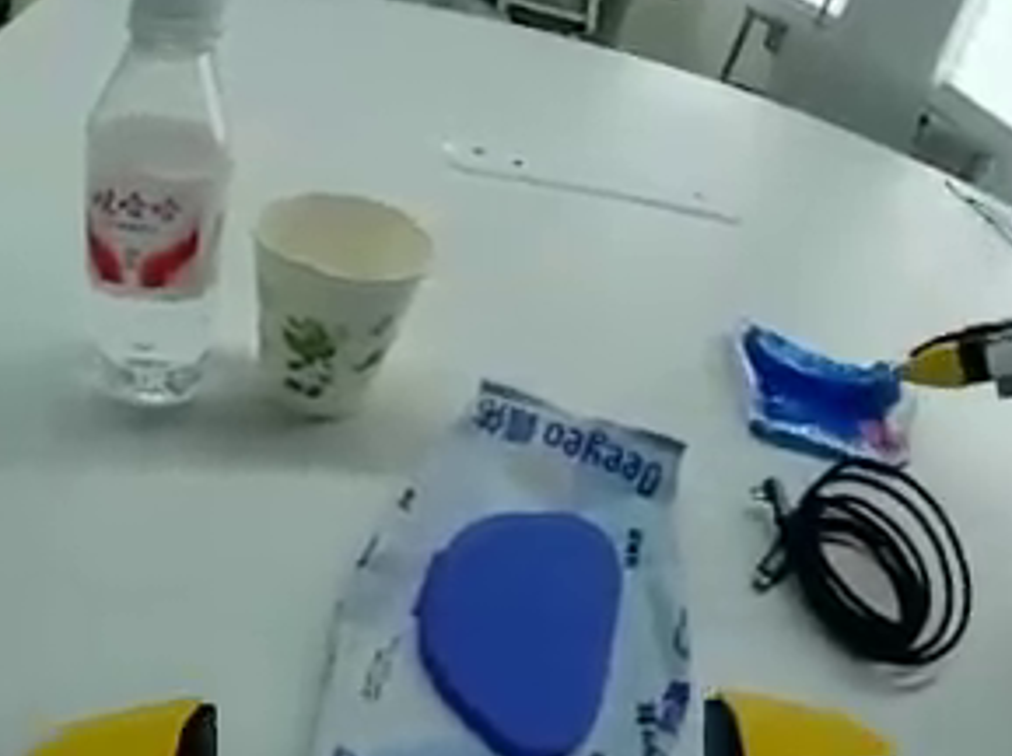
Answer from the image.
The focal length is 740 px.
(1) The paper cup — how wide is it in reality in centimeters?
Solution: 5.9 cm
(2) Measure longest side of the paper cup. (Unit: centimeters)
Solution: 9.2 cm
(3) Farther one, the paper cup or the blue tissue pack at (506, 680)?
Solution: the paper cup
